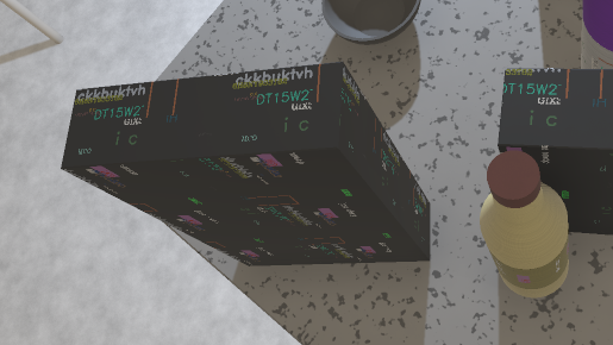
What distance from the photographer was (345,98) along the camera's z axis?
40.1 cm

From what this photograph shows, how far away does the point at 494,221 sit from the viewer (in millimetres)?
448

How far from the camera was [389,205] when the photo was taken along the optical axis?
488mm

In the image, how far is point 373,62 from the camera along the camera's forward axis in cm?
71.7

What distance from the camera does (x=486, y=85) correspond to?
0.67 metres

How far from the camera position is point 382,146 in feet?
1.57

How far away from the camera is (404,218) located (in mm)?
530

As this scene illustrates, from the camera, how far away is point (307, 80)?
40.4cm

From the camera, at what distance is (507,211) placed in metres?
0.41
